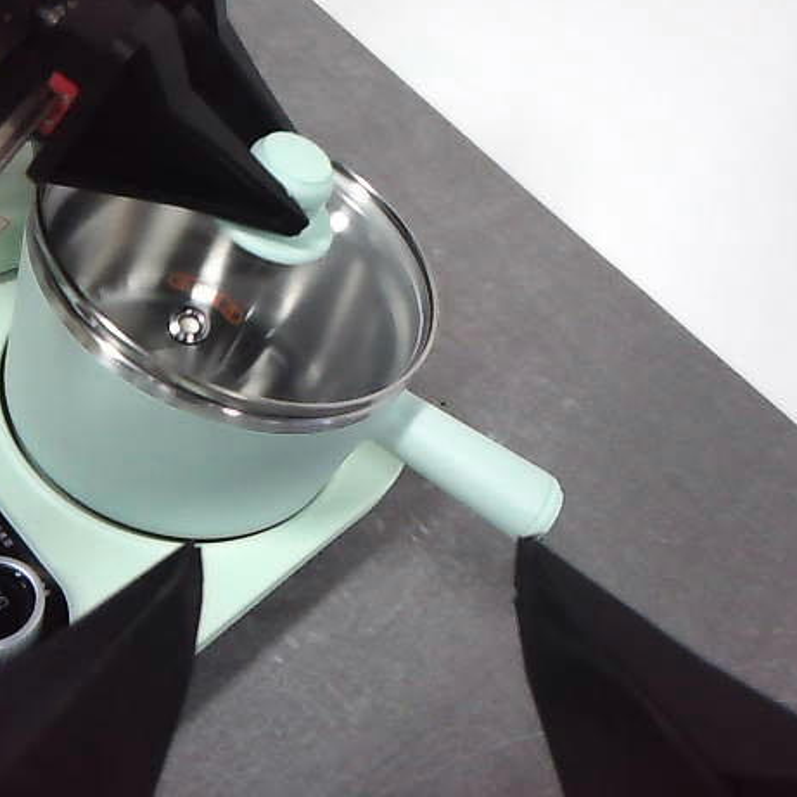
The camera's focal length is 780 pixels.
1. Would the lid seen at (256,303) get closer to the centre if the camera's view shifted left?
yes
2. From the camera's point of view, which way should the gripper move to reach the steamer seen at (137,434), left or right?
left
